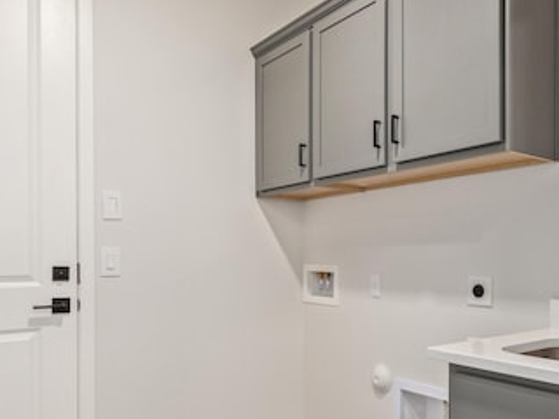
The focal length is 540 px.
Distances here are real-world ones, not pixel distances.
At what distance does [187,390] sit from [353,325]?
849 mm

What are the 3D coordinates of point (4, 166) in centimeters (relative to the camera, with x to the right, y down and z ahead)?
(-105, -16, 235)

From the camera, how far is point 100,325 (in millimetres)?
2483

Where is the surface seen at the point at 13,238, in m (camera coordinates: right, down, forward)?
(-1.02, 0.12, 2.34)

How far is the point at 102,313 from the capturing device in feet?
8.17

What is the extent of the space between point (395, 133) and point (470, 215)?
0.43m

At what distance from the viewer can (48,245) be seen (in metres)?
2.40

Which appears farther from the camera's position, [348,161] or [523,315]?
[348,161]

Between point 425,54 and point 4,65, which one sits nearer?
point 425,54

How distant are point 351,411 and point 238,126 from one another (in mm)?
1550

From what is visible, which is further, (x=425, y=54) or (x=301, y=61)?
(x=301, y=61)

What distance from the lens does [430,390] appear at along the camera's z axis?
6.98 ft

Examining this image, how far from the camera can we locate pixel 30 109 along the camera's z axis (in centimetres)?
241

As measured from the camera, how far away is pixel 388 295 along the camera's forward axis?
239 centimetres

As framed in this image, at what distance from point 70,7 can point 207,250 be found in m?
1.18

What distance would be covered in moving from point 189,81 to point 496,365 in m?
2.08

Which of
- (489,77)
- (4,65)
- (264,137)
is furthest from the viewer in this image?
(264,137)

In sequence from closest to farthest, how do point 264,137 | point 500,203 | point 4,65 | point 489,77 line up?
point 489,77
point 500,203
point 4,65
point 264,137

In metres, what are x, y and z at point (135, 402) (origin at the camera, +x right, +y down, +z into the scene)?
(-0.63, 0.88, 2.54)

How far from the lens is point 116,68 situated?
2595mm

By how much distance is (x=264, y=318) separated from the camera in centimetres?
289

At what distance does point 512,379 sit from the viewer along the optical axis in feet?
3.89

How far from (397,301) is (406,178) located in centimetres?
55
